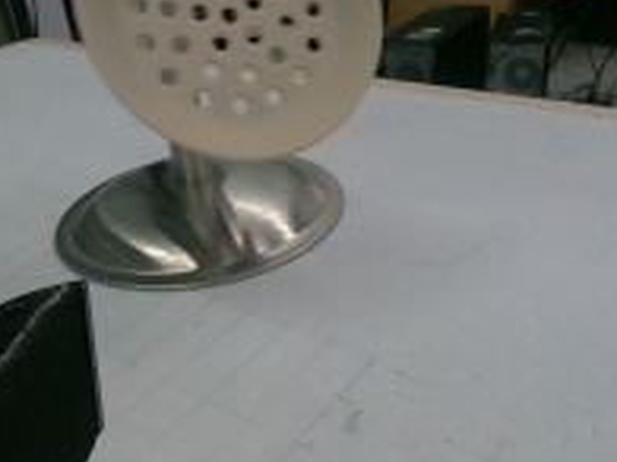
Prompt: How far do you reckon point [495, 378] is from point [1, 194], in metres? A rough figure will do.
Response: ~0.30m

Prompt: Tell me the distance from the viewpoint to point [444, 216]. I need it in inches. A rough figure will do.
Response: 13in, roughly.

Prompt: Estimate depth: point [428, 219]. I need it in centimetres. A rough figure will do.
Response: 32cm, roughly.

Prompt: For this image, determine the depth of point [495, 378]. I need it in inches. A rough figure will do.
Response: Roughly 9in.

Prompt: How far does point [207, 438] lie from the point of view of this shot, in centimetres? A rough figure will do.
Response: It's 21cm away.

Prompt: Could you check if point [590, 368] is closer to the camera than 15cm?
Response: no

